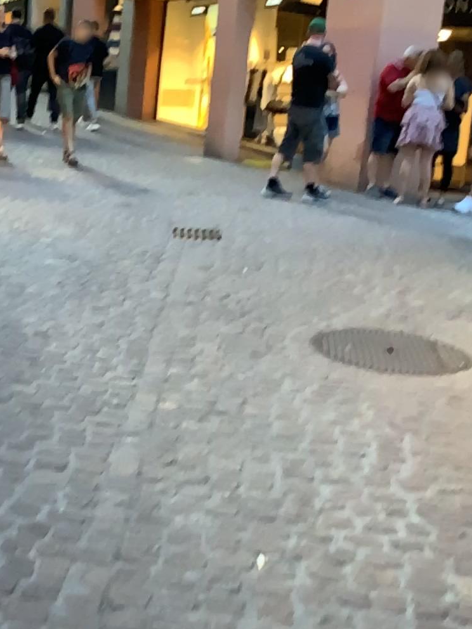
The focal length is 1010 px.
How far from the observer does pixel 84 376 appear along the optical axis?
3928mm

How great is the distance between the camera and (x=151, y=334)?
4.60m

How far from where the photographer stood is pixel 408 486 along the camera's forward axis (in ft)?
10.5

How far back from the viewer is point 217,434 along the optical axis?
3.50 m

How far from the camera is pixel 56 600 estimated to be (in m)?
2.33

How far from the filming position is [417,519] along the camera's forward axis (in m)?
2.96

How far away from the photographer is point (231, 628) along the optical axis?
2289 mm

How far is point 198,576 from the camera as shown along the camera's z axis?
2.51 m

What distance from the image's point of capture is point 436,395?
4.17 m
